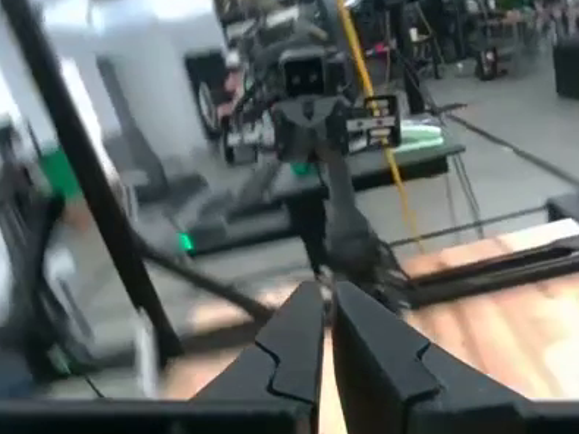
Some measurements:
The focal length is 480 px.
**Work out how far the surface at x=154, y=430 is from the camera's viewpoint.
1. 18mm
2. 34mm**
2. 34mm

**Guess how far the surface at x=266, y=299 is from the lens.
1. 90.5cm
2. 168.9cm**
1. 90.5cm

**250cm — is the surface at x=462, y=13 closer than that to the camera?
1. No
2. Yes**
1. No

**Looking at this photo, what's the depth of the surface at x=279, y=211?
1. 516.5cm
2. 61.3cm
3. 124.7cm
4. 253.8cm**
3. 124.7cm

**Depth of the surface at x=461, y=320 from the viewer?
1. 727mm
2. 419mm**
1. 727mm

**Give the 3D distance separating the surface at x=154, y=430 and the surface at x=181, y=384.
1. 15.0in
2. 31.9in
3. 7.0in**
2. 31.9in

